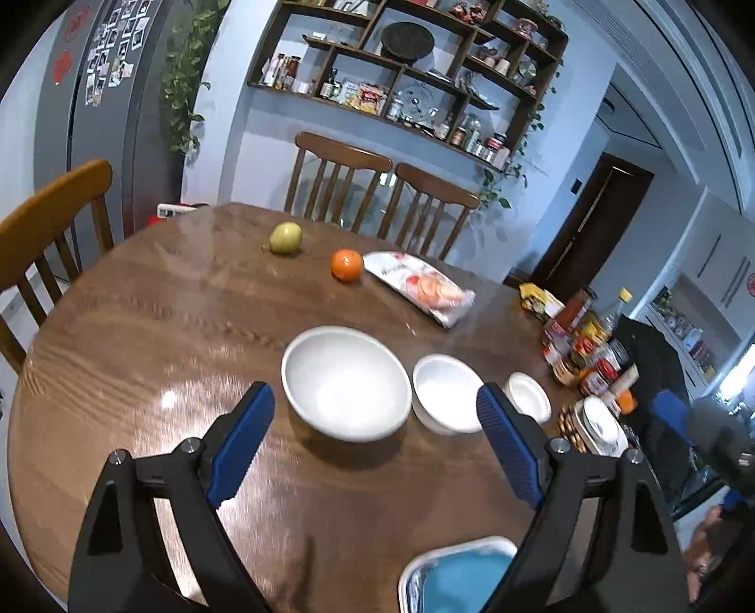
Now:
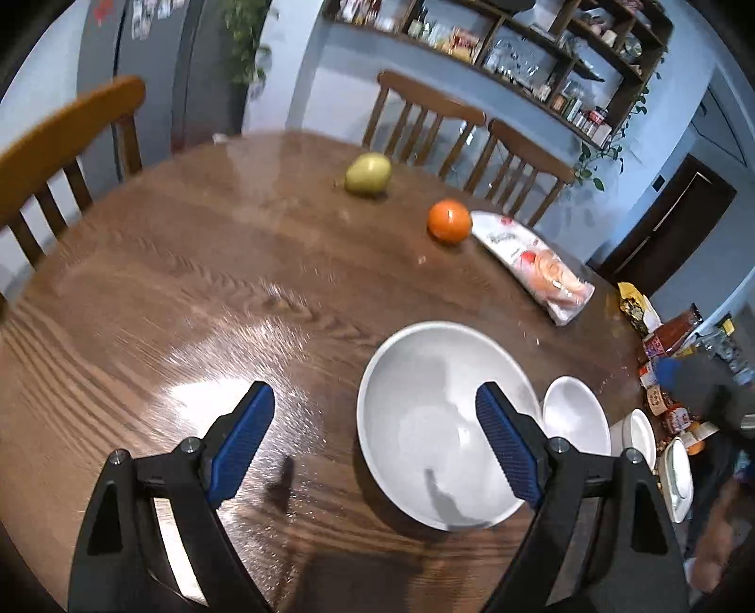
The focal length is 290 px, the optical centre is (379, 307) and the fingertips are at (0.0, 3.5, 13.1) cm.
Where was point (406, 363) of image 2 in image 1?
[311, 356]
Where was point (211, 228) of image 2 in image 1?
[176, 286]
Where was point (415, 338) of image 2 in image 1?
[315, 339]
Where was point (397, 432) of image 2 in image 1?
[314, 397]
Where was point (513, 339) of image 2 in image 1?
[401, 341]
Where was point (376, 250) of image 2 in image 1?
[296, 292]
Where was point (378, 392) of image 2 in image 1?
[295, 371]
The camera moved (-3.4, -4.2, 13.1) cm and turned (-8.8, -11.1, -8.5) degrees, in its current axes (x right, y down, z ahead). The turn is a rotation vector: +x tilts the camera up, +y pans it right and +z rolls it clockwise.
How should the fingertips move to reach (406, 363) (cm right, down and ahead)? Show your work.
In image 1: (311, 356)
Lens distortion: small
With the camera's turn undone = (311, 356) rotated by (8.8, 11.1, 8.5) degrees = (366, 304)
Shift in y = 304 - 363 = -59 px
Pixels from centre = 304 - 307 = -3 px
Depth = (focal length * move down - pixels from centre * move ahead) / shift = (290 * (-4.2) - (-3) * 13.1) / (-59) = (-1218 - (-39.3)) / (-59) = -1178.7 / (-59) = 20.0 cm
Right of the camera = (x - centre x) * depth / focal length = (406 - 379) * 20.0 / 290 = 1.9 cm
Down from the camera = (y - centre y) * depth / focal length = (363 - 307) * 20.0 / 290 = 3.9 cm
From the fingertips = (right, down, depth) - fingertips = (1.9, 3.9, 20.0) - (0.0, 3.5, 13.1) = (1.9, 0.4, 6.9) cm
Is that point where the fingertips would close? no
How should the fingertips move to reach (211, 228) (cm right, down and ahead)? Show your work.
In image 1: (176, 286)
Lens distortion: too large to triangulate
Depth ~ 25.8 cm
Right of the camera ~ -17.5 cm
Down from the camera ~ -8.2 cm
From the fingertips = (right, down, depth) - fingertips = (-17.5, -8.2, 25.8) - (0.0, 3.5, 13.1) = (-17.5, -11.7, 12.7) cm
Is that point where the fingertips would close? no
